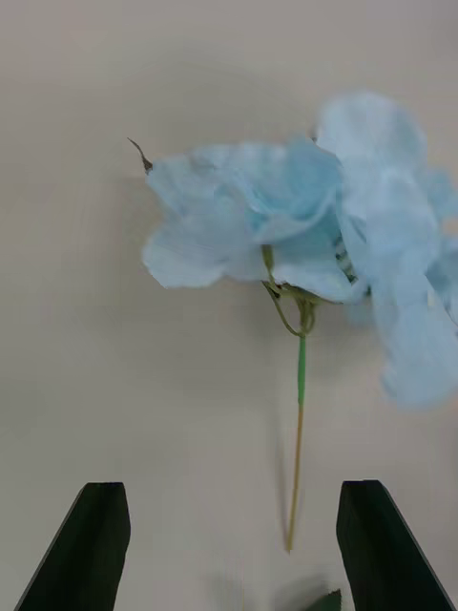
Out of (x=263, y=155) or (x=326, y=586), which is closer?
(x=263, y=155)

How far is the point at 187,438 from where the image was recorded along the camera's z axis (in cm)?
26.7

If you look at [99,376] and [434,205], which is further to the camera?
[99,376]

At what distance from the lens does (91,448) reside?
273mm

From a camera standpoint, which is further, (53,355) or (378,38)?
(53,355)

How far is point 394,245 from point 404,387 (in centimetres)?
10.1

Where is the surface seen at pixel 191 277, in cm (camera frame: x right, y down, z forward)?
(-2.1, -1.9, 24.4)

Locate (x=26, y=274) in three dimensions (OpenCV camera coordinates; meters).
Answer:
(-0.133, -0.022, 0.252)

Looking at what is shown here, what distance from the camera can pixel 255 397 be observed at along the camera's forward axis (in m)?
0.257

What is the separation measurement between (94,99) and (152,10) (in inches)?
2.37

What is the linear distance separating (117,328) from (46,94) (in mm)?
153

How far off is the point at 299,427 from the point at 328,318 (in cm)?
7.9

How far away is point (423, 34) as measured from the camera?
0.210 metres

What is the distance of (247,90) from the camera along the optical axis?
0.221 meters

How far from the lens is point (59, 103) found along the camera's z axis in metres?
0.230

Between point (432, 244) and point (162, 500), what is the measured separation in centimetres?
25.1

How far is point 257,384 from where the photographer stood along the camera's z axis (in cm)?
25.6

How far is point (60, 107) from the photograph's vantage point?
0.230m

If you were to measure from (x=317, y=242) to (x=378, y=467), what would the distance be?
0.165 metres

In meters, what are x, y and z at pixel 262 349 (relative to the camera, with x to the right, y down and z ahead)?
(0.026, 0.029, 0.251)

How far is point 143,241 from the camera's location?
0.242m
